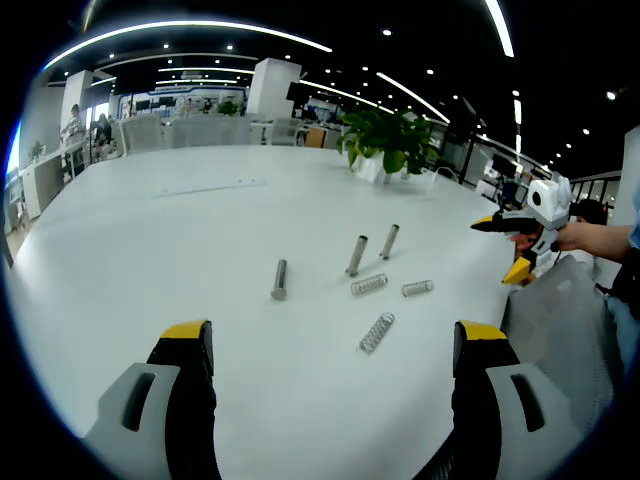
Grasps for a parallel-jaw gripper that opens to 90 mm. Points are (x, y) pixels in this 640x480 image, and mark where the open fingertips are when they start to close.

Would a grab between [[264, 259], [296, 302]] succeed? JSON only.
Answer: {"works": false, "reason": "slips"}

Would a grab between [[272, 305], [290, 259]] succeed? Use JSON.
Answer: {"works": true}

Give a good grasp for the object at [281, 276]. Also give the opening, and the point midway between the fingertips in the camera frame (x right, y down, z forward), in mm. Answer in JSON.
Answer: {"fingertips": [[276, 307], [282, 256]], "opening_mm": 88, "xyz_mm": [-58, 54, 240]}

